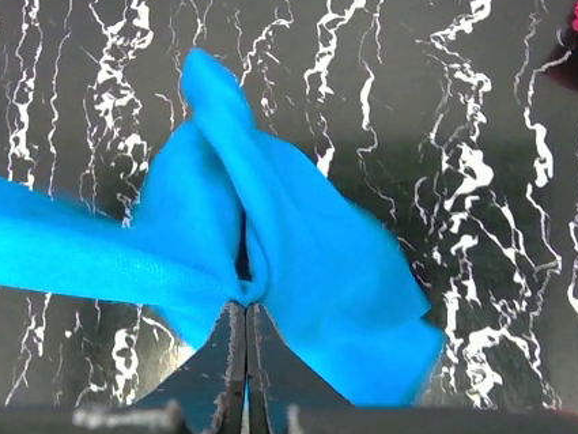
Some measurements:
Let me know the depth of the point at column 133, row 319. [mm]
I'd estimate 479 millimeters.
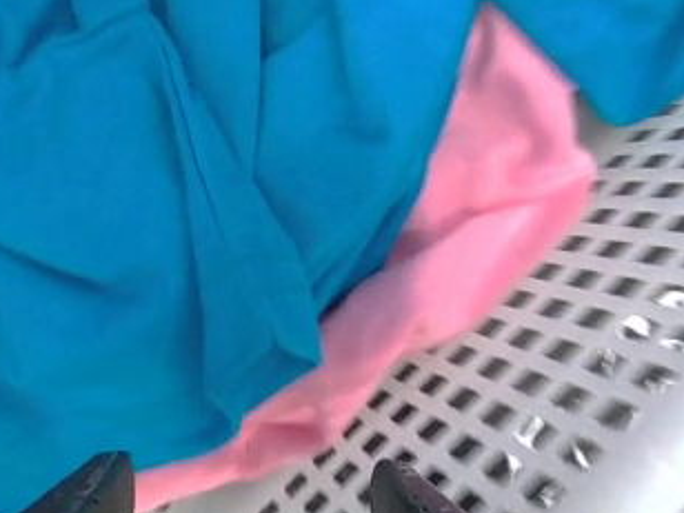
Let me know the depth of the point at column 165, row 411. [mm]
I'd estimate 179 millimeters.
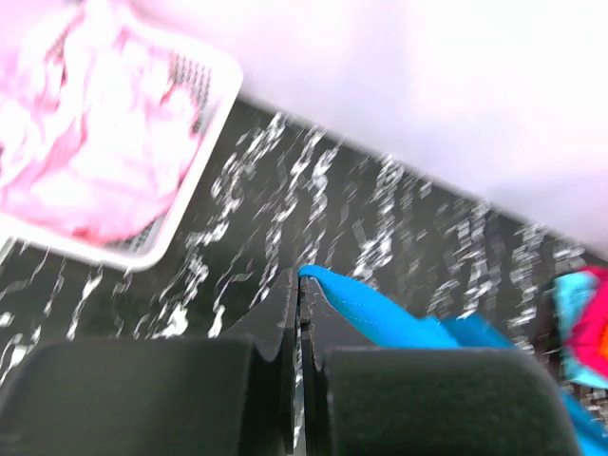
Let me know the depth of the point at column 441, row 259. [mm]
I'd estimate 693 millimeters.
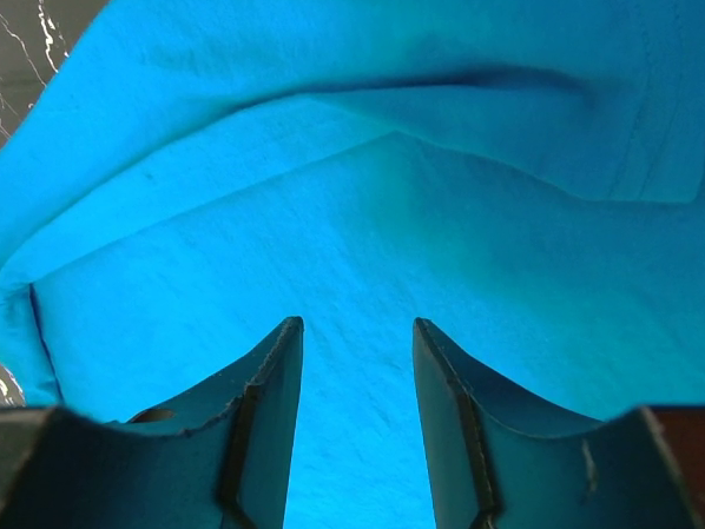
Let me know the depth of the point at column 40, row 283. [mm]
I'd estimate 335 millimeters.
